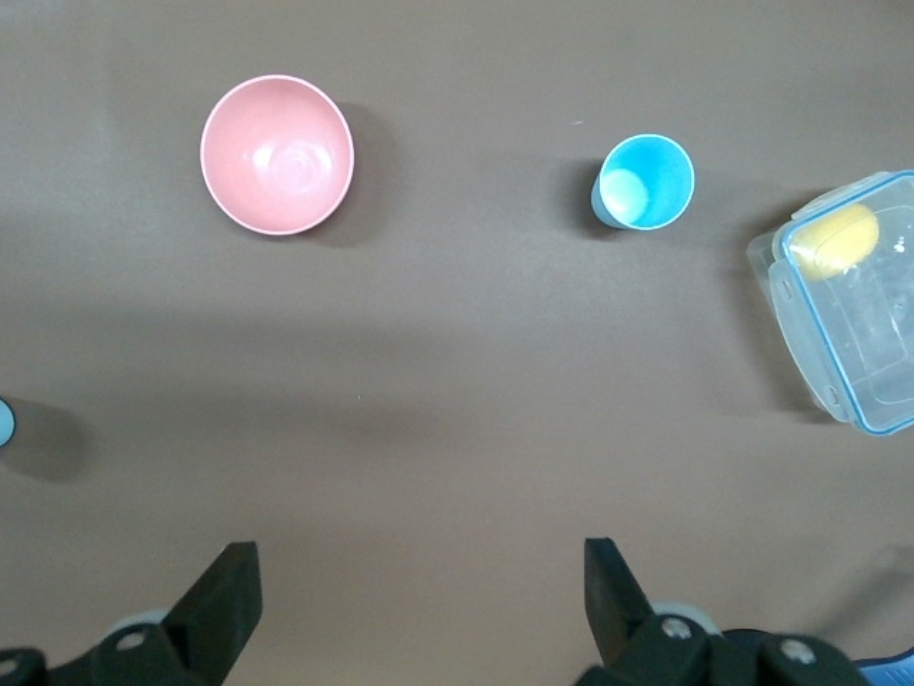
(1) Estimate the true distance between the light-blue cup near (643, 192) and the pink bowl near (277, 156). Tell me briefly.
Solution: Around 0.343 meters.
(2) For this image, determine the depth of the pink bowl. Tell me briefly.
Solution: Around 0.514 meters.
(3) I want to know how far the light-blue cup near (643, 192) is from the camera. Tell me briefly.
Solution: I'd say 0.515 meters.
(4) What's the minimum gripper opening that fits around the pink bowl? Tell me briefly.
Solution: Maybe 0.128 meters.
